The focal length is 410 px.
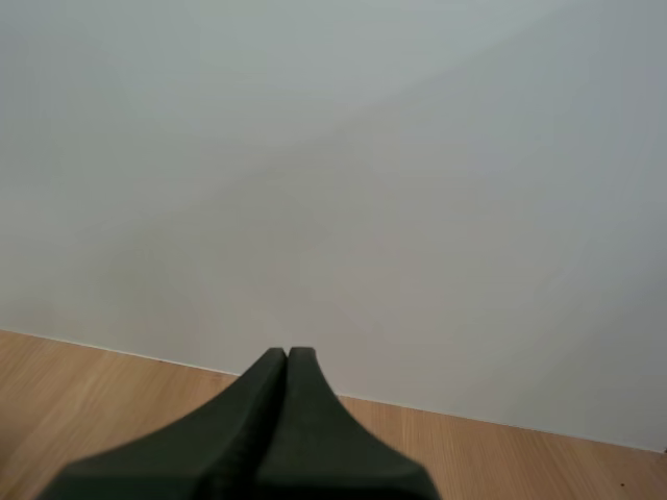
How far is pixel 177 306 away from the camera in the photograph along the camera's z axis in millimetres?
424

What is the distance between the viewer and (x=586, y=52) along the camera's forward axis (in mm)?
289

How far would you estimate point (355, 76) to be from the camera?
1.009 ft

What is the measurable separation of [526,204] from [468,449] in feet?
0.872

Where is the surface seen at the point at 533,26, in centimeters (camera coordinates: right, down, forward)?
(14.0, -16.2, 28.4)

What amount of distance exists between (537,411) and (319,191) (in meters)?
0.352

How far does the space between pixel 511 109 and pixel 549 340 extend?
0.236 m

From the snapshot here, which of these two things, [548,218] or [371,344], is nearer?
[548,218]

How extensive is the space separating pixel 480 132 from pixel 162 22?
0.847 ft

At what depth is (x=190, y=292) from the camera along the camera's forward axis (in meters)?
0.414

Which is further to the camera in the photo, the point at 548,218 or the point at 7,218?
the point at 7,218

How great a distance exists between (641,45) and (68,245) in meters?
0.518

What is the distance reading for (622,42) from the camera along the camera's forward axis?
28.5 centimetres

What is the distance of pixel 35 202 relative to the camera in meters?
0.380

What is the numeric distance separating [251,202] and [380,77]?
0.498 feet

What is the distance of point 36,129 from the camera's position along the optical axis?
1.135ft

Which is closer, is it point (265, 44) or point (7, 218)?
point (265, 44)

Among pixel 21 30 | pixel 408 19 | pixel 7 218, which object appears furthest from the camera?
pixel 7 218

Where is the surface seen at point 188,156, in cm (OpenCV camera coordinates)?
(-12.8, -8.4, 34.7)

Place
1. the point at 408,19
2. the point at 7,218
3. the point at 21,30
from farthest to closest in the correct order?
the point at 7,218 → the point at 21,30 → the point at 408,19

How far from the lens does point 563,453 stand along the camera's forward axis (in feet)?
1.455

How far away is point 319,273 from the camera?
1.282 ft

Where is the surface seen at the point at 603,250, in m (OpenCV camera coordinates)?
(0.240, -0.003, 0.358)
